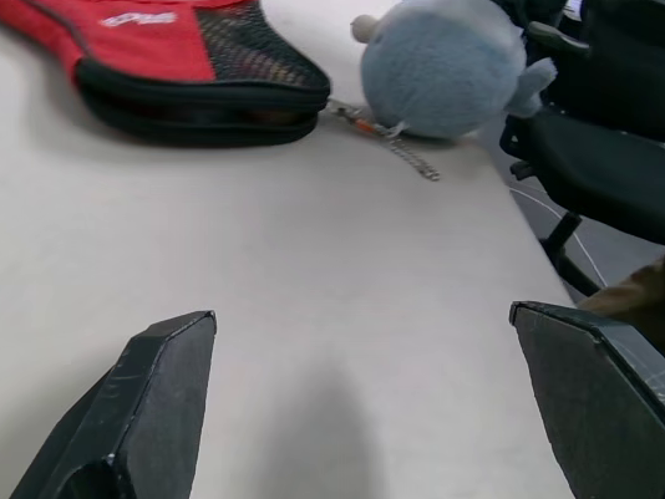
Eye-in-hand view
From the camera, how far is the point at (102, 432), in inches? About 2.3 inches
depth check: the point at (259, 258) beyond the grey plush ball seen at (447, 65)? No
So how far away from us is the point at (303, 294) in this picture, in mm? About 159 millimeters
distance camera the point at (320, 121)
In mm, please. About 254 millimeters
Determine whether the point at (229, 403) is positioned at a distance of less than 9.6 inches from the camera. Yes
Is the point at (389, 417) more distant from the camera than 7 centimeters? Yes
